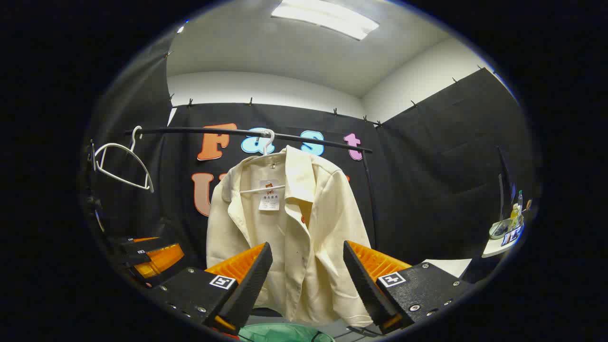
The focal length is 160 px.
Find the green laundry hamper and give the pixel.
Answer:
(284,332)

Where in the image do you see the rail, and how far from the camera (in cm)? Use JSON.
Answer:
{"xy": [247, 133], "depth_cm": 41.1}

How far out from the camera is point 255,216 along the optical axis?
1.260ft

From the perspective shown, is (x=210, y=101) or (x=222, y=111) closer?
(x=222, y=111)

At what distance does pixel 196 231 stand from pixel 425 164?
1.898 meters

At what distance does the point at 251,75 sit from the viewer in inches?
79.93

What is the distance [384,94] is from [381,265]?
3202 mm

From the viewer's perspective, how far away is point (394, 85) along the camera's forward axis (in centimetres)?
197.2

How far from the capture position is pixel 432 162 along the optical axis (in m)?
0.981

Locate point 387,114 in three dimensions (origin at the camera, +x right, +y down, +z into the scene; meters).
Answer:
(1.459, -1.194, 2.185)

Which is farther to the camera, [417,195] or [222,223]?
[417,195]

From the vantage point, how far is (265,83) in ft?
7.047

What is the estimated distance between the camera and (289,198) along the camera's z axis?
29.4cm

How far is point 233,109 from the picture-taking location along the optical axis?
42.64 inches

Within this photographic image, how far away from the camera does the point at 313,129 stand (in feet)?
4.083

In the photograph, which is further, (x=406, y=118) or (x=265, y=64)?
(x=265, y=64)

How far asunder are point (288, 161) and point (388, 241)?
1.330m

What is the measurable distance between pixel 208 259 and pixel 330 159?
1083 millimetres

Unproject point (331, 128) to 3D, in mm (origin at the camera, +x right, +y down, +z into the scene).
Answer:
(249, -478, 1327)
